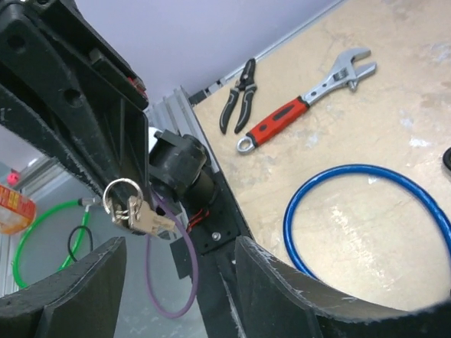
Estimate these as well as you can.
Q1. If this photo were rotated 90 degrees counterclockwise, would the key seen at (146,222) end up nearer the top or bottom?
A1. bottom

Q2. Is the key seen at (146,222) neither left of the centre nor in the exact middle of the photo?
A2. no

